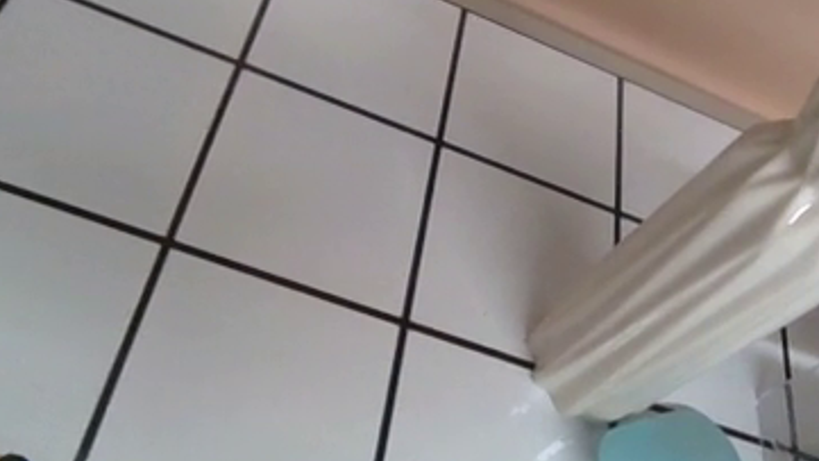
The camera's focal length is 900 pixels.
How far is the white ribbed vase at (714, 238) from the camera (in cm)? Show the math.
Real size ≈ 5.6 cm
Endpoints: (677, 191), (783, 324)
Size in pixels = √((783 - 677)² + (324 - 191)²) = 170 px
Depth = focal length · real size / size in pixels = 900 · 5.6 / 170 = 29.6 cm
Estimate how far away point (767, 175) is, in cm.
27.3
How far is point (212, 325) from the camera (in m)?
0.34
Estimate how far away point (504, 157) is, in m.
0.45
